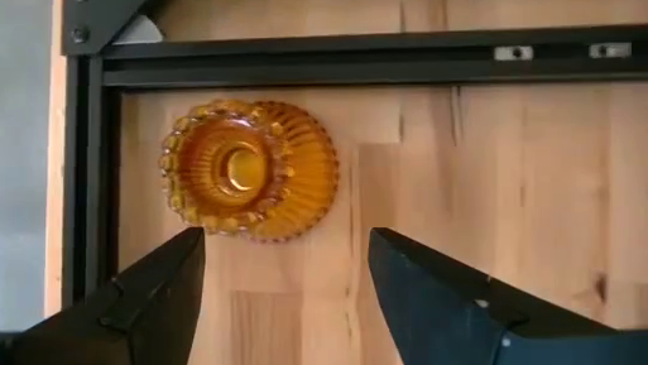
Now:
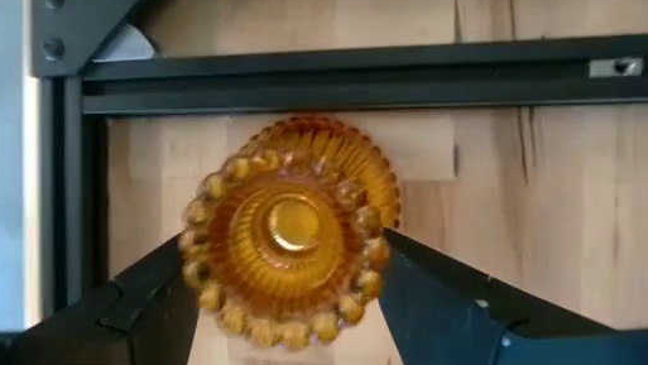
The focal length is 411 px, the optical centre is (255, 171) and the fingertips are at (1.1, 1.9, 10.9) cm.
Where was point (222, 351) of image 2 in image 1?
[213, 284]
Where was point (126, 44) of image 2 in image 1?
[140, 31]
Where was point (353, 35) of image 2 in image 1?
[320, 28]
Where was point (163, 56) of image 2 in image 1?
[170, 40]
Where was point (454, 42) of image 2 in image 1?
[399, 34]
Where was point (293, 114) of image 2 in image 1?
[275, 89]
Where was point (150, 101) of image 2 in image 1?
[159, 76]
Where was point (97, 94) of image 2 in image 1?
[116, 70]
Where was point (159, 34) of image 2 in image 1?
[166, 24]
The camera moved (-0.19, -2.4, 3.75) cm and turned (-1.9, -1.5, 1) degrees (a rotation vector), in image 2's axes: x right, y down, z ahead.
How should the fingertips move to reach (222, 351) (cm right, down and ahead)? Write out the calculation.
Match in image 1: (213, 284)
Lens distortion: small
With the camera's turn undone = (213, 284) rotated by (1.9, 1.5, -1) degrees = (226, 270)
Parallax in y = 270 - 351 = -81 px
Pixels from centre = 270 - 171 = 99 px
Depth = (focal length * move down - pixels from centre * move ahead) / parallax = (411 * (-2.4) - 99 * 3.75) / (-81) = (-986.4 - 371.25) / (-81) = -1357.65 / (-81) = 16.8 cm
Right of the camera = (x - centre x) * depth / focal length = (222 - 255) * 16.8 / 411 = -1.3 cm
Down from the camera = (y - centre y) * depth / focal length = (351 - 171) * 16.8 / 411 = 7.4 cm
Offset = (right, down, depth) - fingertips = (-1.3, 7.4, 16.8) - (1.1, 1.9, 10.9) = (-2.4, 5.5, 5.9) cm
Between the fingers? no
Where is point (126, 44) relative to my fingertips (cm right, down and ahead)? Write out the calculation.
Match in image 1: (140, 31)
Lens distortion: small
With the camera's turn undone = (140, 31) rotated by (1.9, 1.5, -1) degrees = (148, 19)
Parallax in y = 19 - 44 = -25 px
Pixels from centre = 19 - 171 = -152 px
Depth = (focal length * move down - pixels from centre * move ahead) / parallax = (411 * (-2.4) - (-152) * 3.75) / (-25) = (-986.4 - (-570)) / (-25) = -416.4 / (-25) = 16.7 cm
Right of the camera = (x - centre x) * depth / focal length = (126 - 255) * 16.7 / 411 = -5.2 cm
Down from the camera = (y - centre y) * depth / focal length = (44 - 171) * 16.7 / 411 = -5.2 cm
Offset = (right, down, depth) - fingertips = (-5.2, -5.2, 16.7) - (1.1, 1.9, 10.9) = (-6.3, -7.1, 5.8) cm
Between the fingers? no
